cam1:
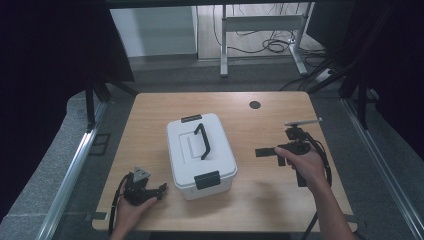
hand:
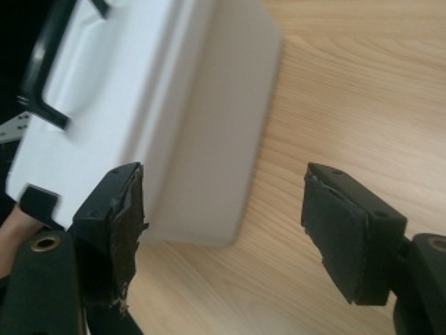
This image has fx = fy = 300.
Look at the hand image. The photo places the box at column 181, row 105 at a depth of 19.0 centimeters.
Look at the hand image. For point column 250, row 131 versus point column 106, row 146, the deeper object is point column 250, row 131.
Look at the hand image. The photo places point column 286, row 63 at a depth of 29.7 centimeters.
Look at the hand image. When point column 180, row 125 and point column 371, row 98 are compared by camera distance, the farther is point column 371, row 98.
